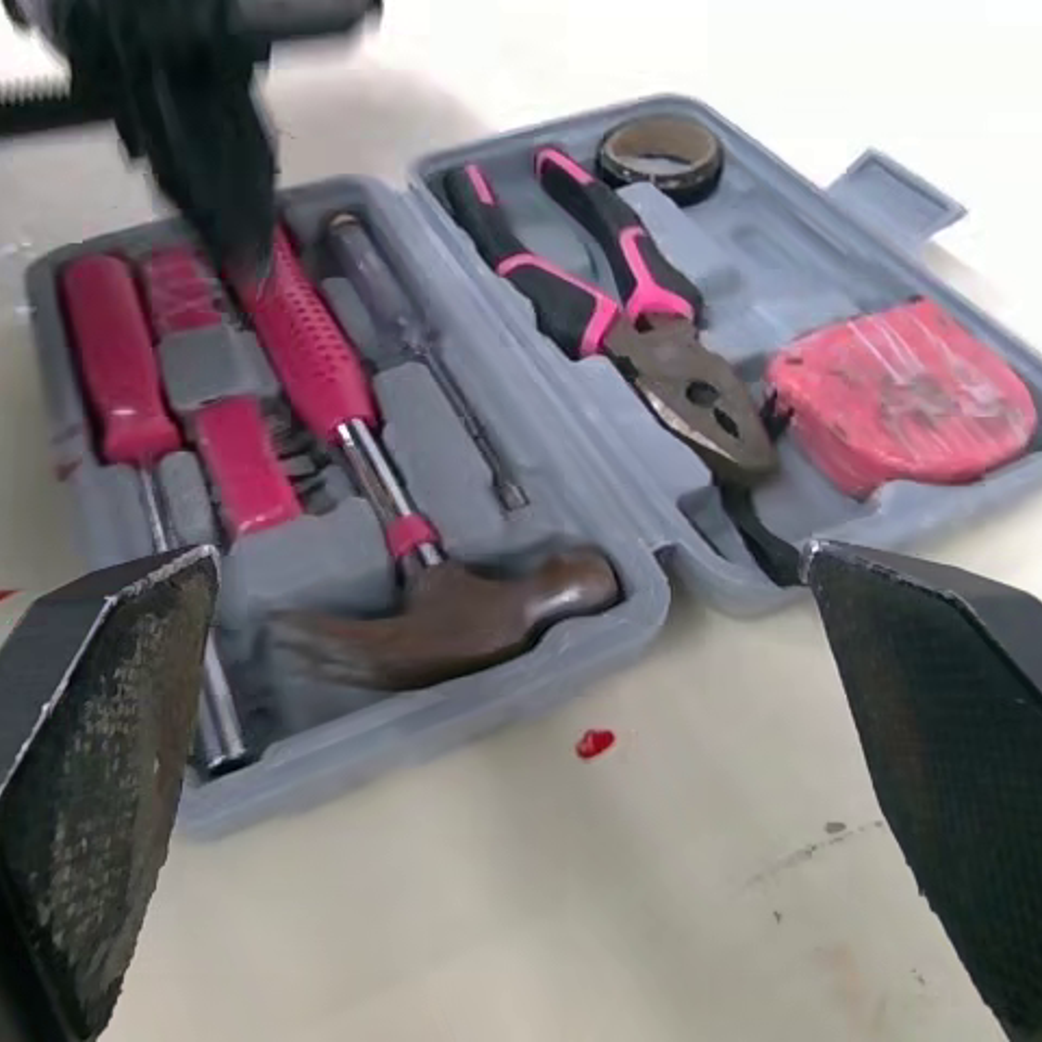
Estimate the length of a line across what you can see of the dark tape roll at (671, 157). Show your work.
True size ~ 4.2 cm
Opposite edges: (607, 139), (722, 172)
Apparent size = sqrt((722 - 607)**2 + (172 - 139)**2) = 120 px
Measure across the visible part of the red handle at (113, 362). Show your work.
True size ~ 2.0 cm
Opposite edges: (82, 372), (153, 351)
Apparent size = sqrt((153 - 82)**2 + (372 - 351)**2) = 74 px
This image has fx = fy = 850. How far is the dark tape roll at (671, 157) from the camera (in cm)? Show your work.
Distance from the camera = focal length * true size / apparent size = 850 * 4.2 / 120 = 29.8 cm
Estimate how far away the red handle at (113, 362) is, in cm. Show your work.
Distance from the camera = focal length * true size / apparent size = 850 * 2.0 / 74 = 23.0 cm
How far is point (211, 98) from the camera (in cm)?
21.9
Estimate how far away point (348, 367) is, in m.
0.229
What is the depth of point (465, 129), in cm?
34.9
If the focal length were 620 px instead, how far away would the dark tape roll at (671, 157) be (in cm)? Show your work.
Distance from the camera = focal length * true size / apparent size = 620 * 4.2 / 120 = 21.7 cm
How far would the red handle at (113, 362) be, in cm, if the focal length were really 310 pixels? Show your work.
Distance from the camera = focal length * true size / apparent size = 310 * 2.0 / 74 = 8.4 cm
